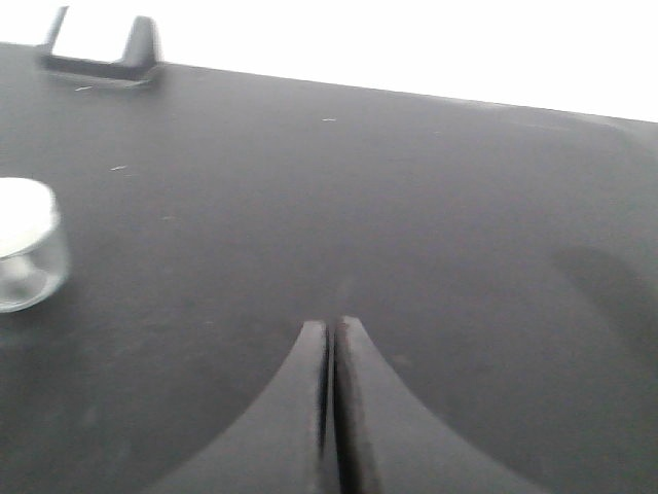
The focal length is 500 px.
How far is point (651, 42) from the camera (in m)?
0.724
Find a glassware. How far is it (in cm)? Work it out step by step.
Pixel: (26, 246)
Opposite edges: (35, 180), (35, 304)
Apparent size = 304 − 180 = 124 px
Real size ≈ 9.6 cm
Distance from the camera = focal length × real size / apparent size = 500 × 9.6 / 124 = 38.7 cm
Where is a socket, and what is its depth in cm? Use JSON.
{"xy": [99, 46], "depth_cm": 72.2}
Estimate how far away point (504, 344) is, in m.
0.419
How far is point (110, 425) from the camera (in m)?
0.334
